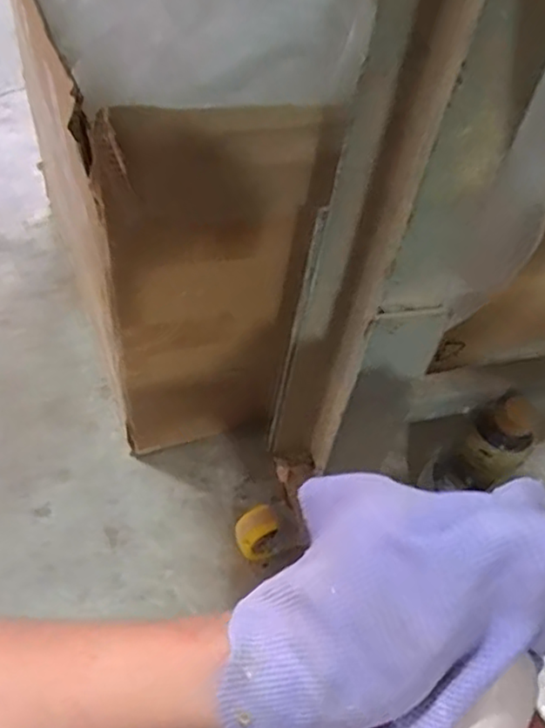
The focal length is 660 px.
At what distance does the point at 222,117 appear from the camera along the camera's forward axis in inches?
17.41

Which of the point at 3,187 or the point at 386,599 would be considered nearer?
the point at 386,599

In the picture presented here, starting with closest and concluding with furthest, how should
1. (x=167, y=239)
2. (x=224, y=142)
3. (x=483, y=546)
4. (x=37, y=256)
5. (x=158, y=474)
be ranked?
(x=483, y=546) → (x=224, y=142) → (x=167, y=239) → (x=158, y=474) → (x=37, y=256)

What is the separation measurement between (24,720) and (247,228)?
1.287 feet

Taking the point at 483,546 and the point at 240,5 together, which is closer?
the point at 483,546

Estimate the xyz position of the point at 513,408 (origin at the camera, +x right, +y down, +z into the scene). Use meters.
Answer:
(0.213, 0.039, 0.592)

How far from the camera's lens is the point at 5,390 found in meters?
0.83

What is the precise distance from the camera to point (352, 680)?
0.23 m

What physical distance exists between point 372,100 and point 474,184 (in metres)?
0.09

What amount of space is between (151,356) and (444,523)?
1.551ft

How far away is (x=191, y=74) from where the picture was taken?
1.622 feet

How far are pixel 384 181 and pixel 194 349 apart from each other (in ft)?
0.96

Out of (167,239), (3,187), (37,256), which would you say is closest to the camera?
(167,239)

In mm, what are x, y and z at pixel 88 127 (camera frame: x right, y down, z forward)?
(-128, -164, 456)

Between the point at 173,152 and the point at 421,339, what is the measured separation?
0.680 feet

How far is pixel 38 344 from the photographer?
2.890ft

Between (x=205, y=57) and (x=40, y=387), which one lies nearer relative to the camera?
(x=205, y=57)

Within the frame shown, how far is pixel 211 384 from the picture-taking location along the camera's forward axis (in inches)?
28.25

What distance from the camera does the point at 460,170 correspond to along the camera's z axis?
32.1cm

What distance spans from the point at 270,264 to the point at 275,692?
407 mm

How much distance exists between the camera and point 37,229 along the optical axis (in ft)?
3.37

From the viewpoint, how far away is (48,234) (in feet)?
3.35

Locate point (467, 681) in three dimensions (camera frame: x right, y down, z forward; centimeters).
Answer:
(6.4, 10.4, 22.1)
